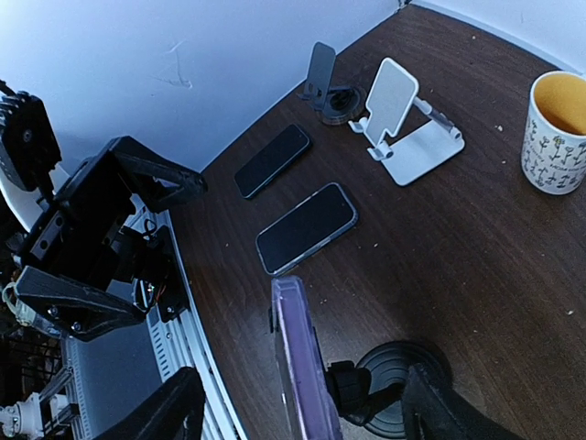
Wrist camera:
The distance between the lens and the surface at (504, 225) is 30.6 centimeters.
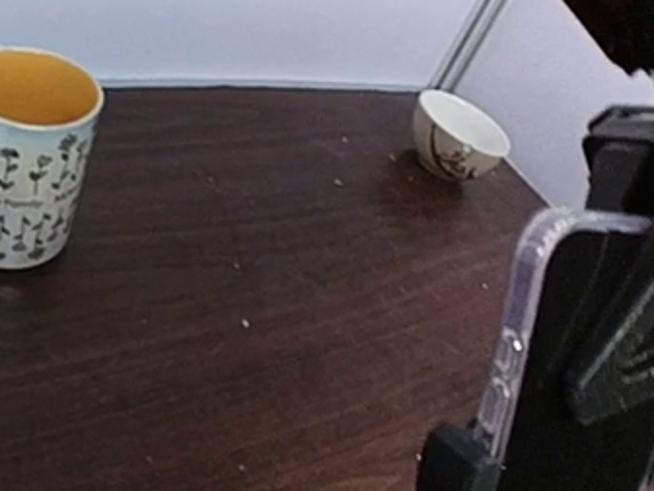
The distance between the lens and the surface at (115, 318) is 40.2 centimeters.
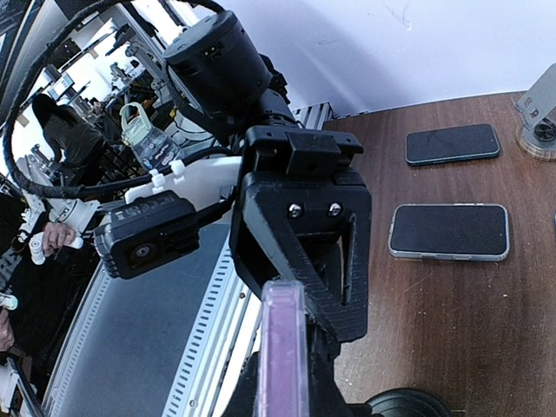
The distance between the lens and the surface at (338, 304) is 11.8 centimeters.
